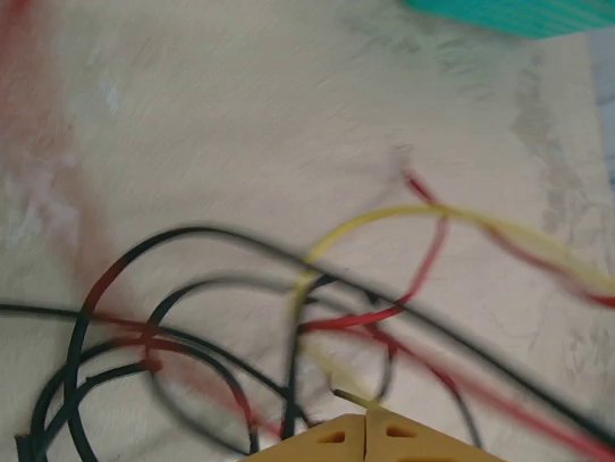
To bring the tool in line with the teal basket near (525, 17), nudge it right.
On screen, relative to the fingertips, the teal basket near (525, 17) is higher.
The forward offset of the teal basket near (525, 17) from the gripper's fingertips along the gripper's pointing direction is 10.4in.
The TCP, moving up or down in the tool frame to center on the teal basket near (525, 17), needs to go 3.7in up.
